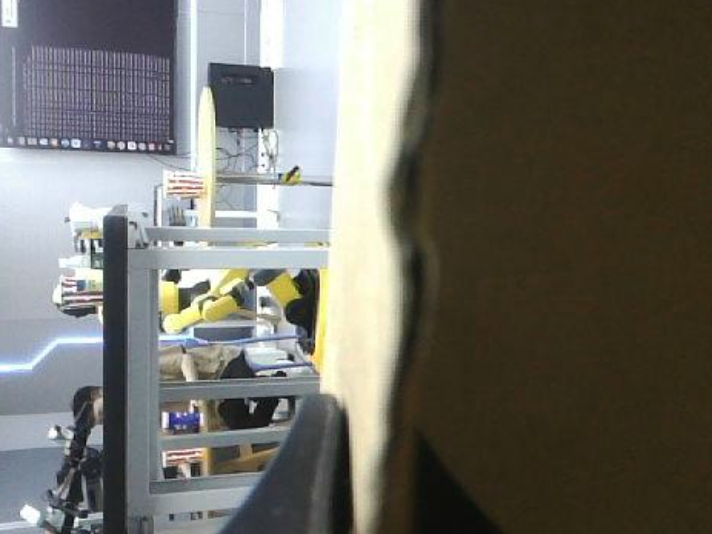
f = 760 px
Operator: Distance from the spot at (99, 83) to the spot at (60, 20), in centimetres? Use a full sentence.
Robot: The Euclidean distance from the spot at (60, 20) to the spot at (99, 83) measures 46.0 centimetres.
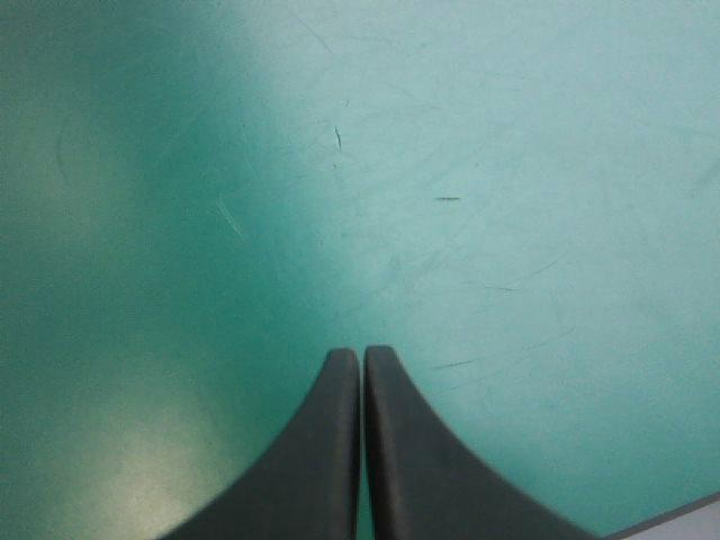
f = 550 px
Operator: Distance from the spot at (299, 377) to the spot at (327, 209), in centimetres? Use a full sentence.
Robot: The Euclidean distance from the spot at (327, 209) to the spot at (299, 377) measures 6.2 centimetres.
